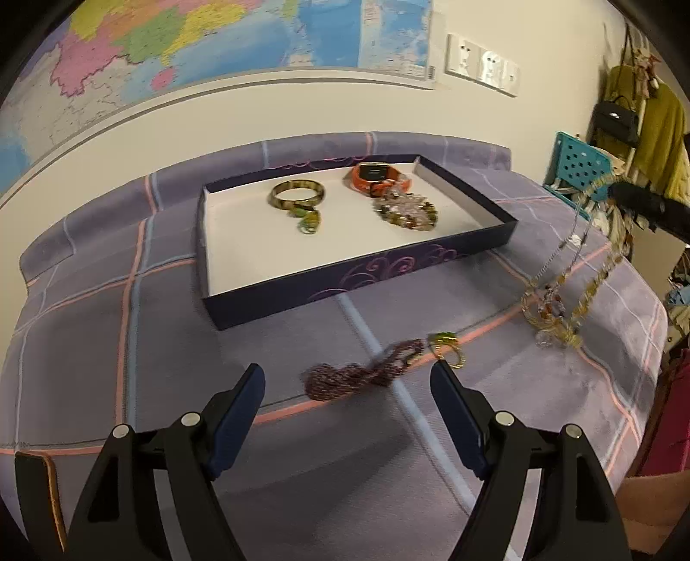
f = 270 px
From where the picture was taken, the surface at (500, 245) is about 24.7cm away.
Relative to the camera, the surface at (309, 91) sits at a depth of 29.7cm.
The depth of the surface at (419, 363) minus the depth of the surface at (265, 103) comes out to -12.9cm.
